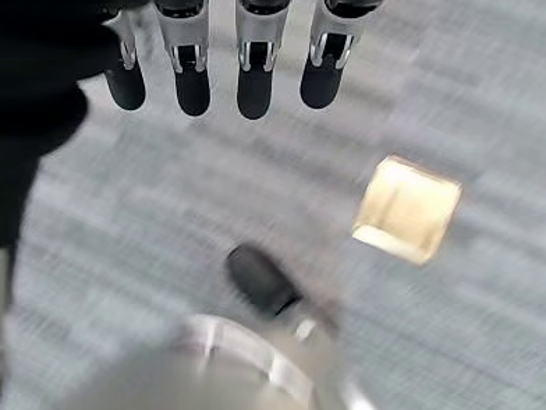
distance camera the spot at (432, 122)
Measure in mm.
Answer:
roughly 619 millimetres
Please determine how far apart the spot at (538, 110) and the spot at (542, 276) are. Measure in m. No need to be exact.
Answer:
roughly 0.21 metres
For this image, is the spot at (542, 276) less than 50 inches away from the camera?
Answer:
yes
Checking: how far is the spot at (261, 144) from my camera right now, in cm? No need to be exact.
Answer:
roughly 61 centimetres
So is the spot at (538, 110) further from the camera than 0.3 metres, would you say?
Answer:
yes
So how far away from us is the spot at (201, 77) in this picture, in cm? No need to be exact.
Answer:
roughly 19 centimetres
